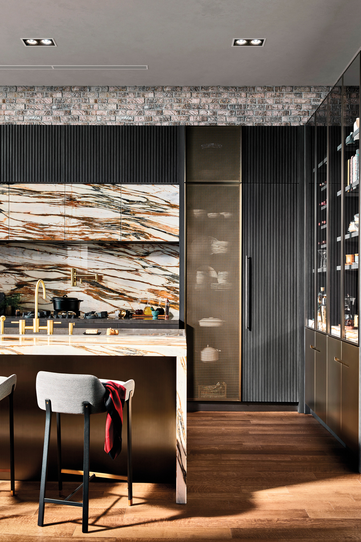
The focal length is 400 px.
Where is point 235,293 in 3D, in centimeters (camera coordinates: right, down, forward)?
(56, 23, 406)

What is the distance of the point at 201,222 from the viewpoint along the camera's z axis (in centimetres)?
409

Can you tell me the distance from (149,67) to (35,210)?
1.87 meters

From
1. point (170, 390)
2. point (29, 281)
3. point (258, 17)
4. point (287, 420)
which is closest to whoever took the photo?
point (170, 390)

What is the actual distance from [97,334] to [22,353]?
0.67m

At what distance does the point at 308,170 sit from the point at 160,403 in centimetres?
274

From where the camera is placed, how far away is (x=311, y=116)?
13.2 ft

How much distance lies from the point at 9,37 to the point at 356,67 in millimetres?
2908

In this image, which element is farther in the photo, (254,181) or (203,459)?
(254,181)

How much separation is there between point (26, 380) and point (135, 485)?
952 millimetres

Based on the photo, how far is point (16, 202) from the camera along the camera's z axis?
13.8 feet

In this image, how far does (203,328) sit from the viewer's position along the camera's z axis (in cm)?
404

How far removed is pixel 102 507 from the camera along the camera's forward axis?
2.25 meters

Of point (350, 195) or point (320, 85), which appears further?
point (320, 85)

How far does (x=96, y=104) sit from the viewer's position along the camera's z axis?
4.45 meters

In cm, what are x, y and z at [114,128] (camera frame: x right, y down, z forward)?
(-69, -149, 417)

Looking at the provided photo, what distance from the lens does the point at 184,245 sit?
4070 mm

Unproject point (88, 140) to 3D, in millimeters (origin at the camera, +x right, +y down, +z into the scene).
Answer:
(-969, -1375, 4180)

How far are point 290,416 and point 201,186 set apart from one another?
2.45m

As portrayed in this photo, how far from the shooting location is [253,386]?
401 centimetres

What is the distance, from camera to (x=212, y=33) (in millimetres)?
3408

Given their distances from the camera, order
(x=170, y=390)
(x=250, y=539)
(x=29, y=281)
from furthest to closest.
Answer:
(x=29, y=281) → (x=170, y=390) → (x=250, y=539)

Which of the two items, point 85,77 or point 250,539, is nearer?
point 250,539
